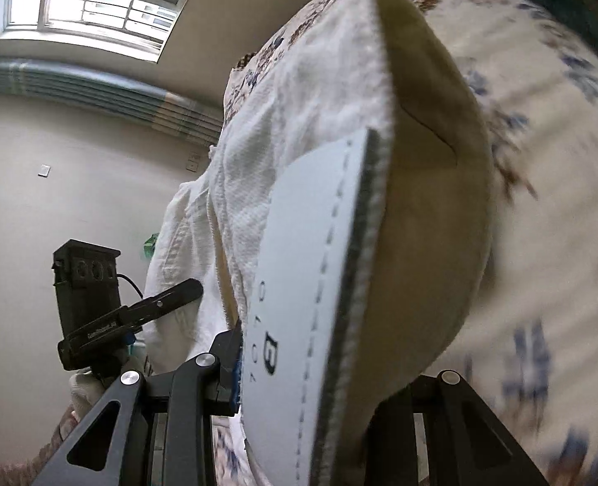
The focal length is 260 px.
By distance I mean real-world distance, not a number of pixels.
how far the spot at (152, 174) from the spot at (101, 133)
A rough figure will do.
2 ft
